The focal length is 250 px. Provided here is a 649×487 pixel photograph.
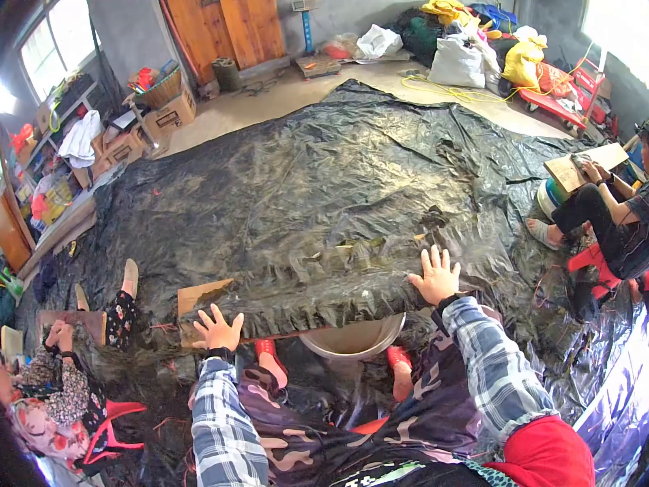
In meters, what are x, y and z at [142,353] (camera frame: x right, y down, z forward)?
(-0.740, 0.439, 0.728)

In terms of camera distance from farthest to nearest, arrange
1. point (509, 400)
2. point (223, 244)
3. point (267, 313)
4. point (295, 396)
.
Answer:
point (223, 244), point (295, 396), point (267, 313), point (509, 400)

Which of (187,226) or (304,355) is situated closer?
(304,355)

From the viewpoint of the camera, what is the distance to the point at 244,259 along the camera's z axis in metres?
1.046

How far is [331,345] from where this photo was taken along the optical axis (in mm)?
800

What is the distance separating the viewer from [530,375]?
0.737ft

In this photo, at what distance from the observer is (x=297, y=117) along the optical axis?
1.530 metres

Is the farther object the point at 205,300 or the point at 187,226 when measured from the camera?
the point at 187,226

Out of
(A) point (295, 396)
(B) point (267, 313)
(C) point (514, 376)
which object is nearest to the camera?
(C) point (514, 376)

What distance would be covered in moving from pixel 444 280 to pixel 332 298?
0.254 m

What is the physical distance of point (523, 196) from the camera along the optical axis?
108.5 centimetres

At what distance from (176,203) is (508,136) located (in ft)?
7.466

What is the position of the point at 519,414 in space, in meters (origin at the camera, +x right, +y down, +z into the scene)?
(0.237, 0.216, 0.180)

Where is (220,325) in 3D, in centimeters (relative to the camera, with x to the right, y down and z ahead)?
(-24.3, 18.9, 52.3)

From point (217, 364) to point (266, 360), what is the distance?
0.430m

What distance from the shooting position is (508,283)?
0.882 metres

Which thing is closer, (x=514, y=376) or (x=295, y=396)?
(x=514, y=376)

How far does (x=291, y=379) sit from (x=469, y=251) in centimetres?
73.8

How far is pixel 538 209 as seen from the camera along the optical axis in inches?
40.66

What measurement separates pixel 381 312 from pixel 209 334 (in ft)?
1.287

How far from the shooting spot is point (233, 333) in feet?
1.625

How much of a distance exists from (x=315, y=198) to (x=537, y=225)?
3.835ft

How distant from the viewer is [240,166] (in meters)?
1.346
